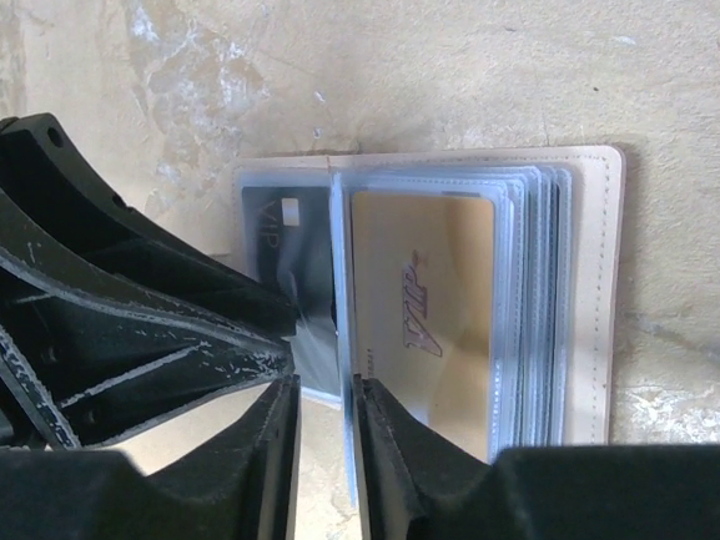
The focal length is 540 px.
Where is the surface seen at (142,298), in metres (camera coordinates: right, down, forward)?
(-0.070, 0.009, 0.170)

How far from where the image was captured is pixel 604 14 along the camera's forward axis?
14.3 centimetres

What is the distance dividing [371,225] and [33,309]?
0.111 meters

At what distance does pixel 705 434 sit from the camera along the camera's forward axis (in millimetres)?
149

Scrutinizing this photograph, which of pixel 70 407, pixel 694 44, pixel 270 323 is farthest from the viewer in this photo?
pixel 270 323

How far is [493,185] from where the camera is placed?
15.3 cm

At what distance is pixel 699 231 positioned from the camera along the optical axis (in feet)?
0.461

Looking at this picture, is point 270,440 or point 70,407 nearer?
point 270,440

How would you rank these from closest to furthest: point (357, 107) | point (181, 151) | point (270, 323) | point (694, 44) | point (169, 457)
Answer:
1. point (694, 44)
2. point (357, 107)
3. point (270, 323)
4. point (181, 151)
5. point (169, 457)

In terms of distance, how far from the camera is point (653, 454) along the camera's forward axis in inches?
1.40

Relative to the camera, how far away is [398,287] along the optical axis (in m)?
0.182

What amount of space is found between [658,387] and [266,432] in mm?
115

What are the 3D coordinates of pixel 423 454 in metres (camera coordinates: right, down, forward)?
(0.010, 0.029, 0.086)

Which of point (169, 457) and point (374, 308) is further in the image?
point (169, 457)

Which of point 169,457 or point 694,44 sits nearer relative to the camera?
point 694,44

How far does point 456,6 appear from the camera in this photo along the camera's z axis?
166 millimetres

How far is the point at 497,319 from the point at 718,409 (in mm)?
61

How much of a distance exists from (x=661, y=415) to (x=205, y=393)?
0.477ft

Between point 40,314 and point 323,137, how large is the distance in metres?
0.116

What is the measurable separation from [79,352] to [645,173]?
179 millimetres

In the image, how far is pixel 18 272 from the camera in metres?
0.144

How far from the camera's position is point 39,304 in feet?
0.539

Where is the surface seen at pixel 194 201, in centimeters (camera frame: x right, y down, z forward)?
(-8.2, -3.4, 26.4)
